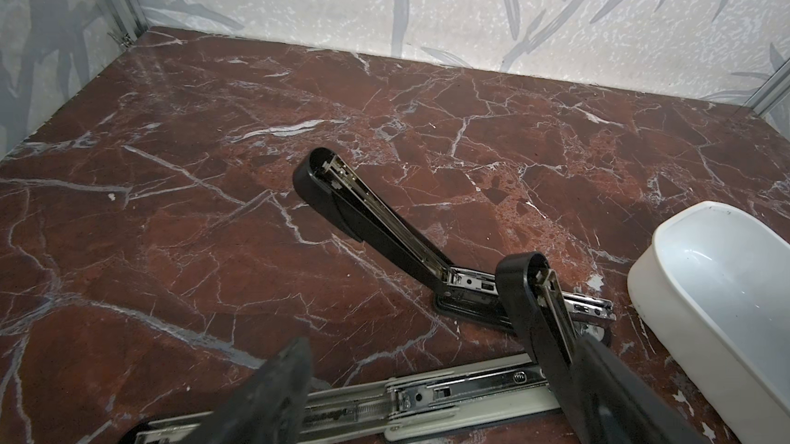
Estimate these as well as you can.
In the left-right direction, how far is the white tray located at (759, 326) from the fingers, in centimetres?

Laterally, the white tray lies away from the gripper tips by 32.4 centimeters right.

how far forward must the claw go to be level with the white tray
[centimetres]

Projected onto the approach axis, the distance from the fingertips to the white tray comes to 15.2 centimeters.

